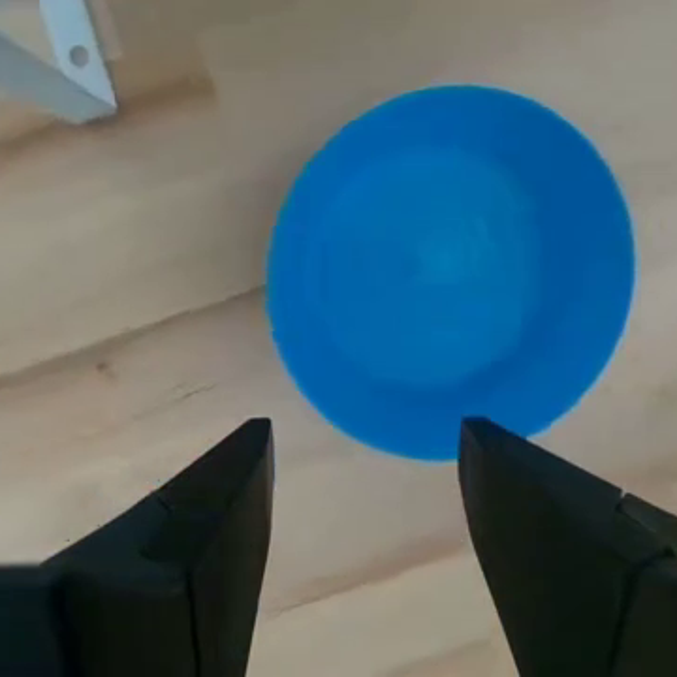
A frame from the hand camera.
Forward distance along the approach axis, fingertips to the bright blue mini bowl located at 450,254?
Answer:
13.5 cm.
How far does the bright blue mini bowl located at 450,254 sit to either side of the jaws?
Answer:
That's 4.1 cm right.
